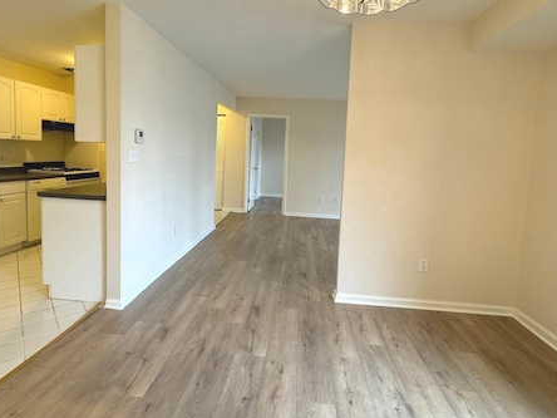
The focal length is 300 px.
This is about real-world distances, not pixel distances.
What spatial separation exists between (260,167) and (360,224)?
6.12 meters

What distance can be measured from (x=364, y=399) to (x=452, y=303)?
1.53 m

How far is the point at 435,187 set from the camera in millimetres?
2689

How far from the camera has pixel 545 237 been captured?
8.12 feet

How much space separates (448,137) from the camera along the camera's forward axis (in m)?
2.60

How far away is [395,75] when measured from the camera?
2.55 metres

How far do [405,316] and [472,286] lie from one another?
673mm

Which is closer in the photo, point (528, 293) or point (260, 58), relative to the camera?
point (528, 293)

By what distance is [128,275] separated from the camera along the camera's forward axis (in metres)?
2.63

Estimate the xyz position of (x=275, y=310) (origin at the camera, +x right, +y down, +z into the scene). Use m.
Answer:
(-0.04, 0.84, 2.67)

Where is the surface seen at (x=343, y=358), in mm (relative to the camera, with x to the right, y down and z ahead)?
(415, 960, 2116)

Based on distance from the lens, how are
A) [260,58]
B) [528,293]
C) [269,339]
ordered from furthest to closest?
1. [260,58]
2. [528,293]
3. [269,339]

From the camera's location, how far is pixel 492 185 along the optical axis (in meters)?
2.65

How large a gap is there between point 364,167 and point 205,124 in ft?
8.78

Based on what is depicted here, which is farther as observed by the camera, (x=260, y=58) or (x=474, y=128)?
(x=260, y=58)

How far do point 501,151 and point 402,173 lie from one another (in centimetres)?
81

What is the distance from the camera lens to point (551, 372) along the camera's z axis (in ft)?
6.92

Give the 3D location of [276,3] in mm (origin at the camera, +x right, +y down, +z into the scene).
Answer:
(-18, -1547, 2130)

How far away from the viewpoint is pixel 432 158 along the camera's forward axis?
2646 millimetres

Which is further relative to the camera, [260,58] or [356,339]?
[260,58]

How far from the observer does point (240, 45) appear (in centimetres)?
308

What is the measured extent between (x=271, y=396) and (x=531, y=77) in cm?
305

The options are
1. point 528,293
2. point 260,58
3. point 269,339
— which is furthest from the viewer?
point 260,58
